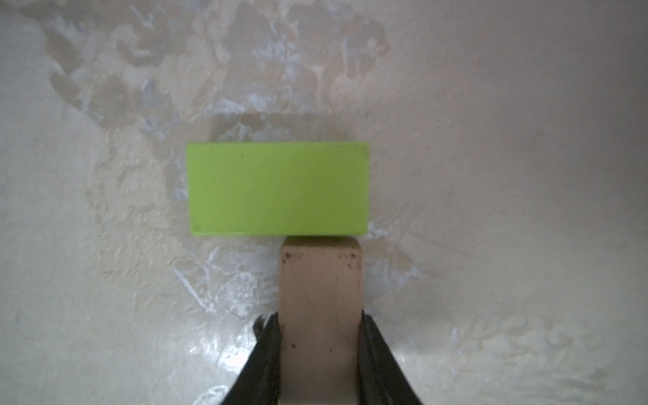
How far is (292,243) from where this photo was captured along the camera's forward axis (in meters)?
0.081

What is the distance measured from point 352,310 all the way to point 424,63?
3.56 inches

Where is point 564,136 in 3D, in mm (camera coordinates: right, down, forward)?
(97, -25, 95)

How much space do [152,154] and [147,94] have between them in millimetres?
21

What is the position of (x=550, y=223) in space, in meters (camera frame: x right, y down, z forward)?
(0.094, 0.008, 0.098)

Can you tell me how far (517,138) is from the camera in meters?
0.094

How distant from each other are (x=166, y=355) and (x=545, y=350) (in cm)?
16.6

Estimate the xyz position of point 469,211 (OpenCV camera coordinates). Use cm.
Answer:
(6.0, 0.4, 9.6)

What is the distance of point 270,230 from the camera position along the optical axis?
79mm

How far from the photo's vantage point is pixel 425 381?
10.3 cm

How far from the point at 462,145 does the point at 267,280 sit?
94mm

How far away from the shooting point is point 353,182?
78mm

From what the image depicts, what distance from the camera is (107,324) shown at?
0.096m

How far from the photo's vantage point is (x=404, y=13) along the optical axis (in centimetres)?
8.8

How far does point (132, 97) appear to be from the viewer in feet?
0.287

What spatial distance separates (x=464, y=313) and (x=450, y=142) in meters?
0.068

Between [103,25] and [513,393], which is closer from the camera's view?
[103,25]

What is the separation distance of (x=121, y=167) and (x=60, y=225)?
3.4 centimetres

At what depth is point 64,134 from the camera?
88 millimetres
